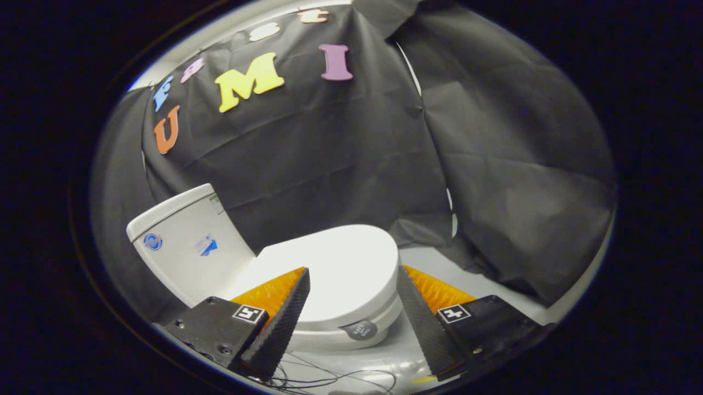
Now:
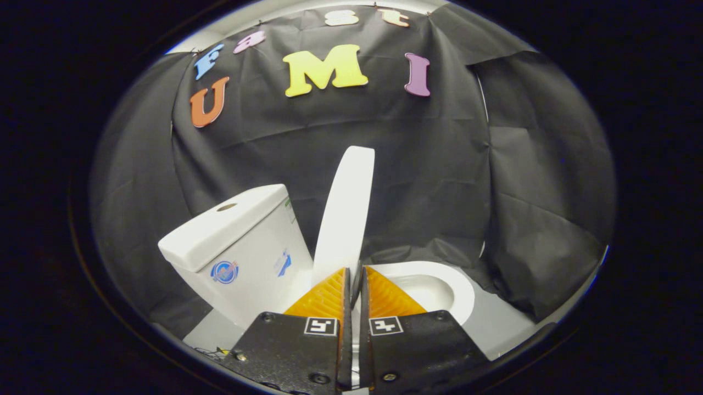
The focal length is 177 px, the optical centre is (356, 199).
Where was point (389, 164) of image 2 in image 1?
[322, 152]
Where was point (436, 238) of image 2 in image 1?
[399, 219]
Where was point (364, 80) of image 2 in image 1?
[281, 81]
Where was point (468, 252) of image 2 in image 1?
[438, 228]
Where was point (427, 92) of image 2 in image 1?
[349, 75]
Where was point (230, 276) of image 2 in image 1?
[157, 245]
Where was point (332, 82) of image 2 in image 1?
[253, 91]
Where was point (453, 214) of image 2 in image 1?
[409, 190]
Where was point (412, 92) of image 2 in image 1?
[331, 79]
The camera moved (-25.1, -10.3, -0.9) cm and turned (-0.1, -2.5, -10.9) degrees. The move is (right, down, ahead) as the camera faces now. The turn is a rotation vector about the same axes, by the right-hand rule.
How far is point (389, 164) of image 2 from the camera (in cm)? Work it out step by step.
In image 1: (322, 152)
Lens distortion: too large to triangulate
Depth ~ 89.2 cm
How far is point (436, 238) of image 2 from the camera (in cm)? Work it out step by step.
In image 1: (399, 219)
Lens distortion: too large to triangulate
Depth ~ 109.0 cm
